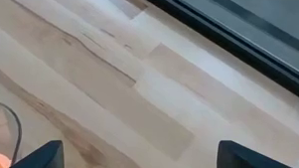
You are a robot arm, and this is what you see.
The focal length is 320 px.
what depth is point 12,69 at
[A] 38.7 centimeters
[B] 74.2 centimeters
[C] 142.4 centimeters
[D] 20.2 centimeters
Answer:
A
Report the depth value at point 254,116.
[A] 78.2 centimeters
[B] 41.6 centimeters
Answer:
B
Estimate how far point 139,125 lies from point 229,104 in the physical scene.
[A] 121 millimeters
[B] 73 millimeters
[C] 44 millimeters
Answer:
A
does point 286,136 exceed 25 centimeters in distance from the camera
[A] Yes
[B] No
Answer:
A
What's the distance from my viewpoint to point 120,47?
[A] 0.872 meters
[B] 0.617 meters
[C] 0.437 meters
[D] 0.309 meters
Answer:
C
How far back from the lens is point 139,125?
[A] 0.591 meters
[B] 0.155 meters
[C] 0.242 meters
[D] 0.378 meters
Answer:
D
